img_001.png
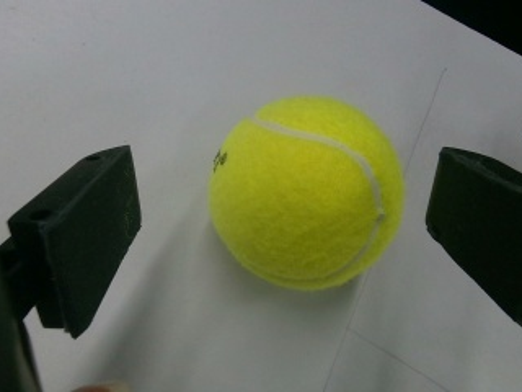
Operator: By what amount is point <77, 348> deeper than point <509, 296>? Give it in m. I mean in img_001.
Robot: Approximately 0.043 m.
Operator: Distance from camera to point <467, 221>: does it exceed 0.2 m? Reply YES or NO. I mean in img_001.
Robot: NO.
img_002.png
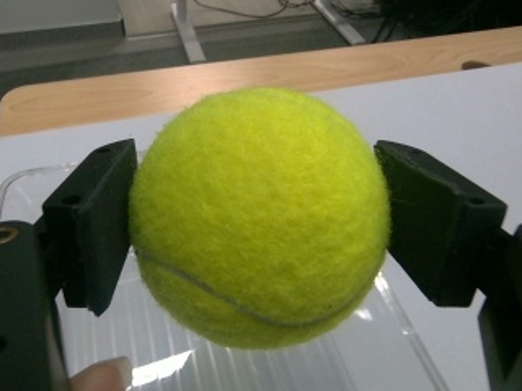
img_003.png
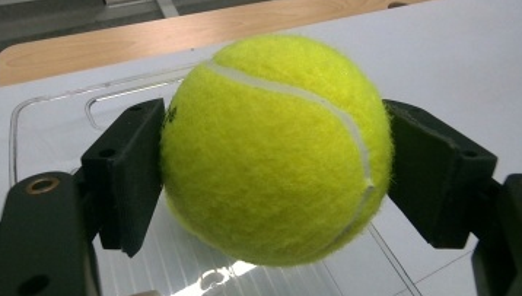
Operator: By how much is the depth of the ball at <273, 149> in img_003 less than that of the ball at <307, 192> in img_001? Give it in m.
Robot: 0.036 m.
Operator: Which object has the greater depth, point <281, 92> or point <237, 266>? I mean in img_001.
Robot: Point <281, 92>.
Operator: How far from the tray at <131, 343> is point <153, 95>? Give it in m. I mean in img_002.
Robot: Approximately 0.259 m.
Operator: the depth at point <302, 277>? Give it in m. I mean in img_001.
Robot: Approximately 0.105 m.
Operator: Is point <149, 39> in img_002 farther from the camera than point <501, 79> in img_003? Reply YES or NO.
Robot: YES.
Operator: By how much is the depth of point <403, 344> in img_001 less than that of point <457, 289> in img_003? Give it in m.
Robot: 0.076 m.
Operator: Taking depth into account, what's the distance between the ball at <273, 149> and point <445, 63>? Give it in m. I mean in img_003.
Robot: Approximately 0.407 m.
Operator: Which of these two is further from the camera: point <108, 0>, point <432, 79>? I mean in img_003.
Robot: Point <108, 0>.
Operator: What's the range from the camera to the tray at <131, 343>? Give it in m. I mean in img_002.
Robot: Approximately 0.195 m.
